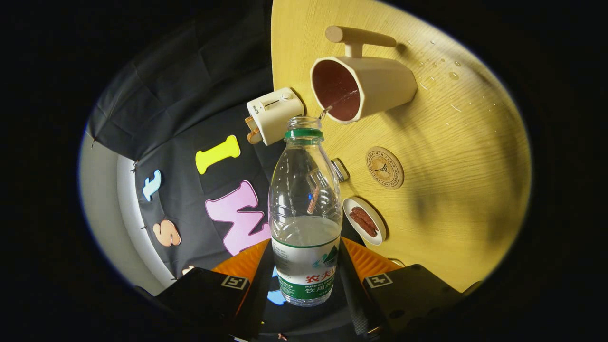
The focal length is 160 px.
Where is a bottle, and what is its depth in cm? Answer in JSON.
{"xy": [305, 209], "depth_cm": 10.2}
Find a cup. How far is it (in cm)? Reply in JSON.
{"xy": [363, 88], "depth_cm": 9.0}
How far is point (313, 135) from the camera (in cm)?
10.9
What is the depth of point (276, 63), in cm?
40.9
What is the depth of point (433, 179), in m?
0.171
